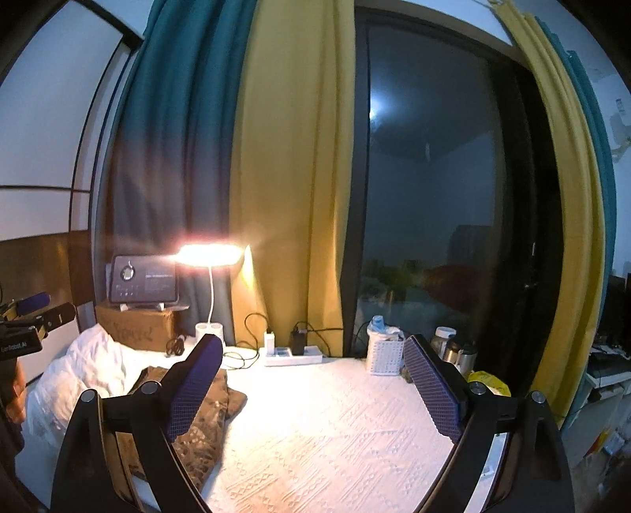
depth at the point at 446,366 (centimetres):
8.2
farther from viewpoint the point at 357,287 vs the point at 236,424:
point at 357,287
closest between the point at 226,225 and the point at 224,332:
point at 226,225
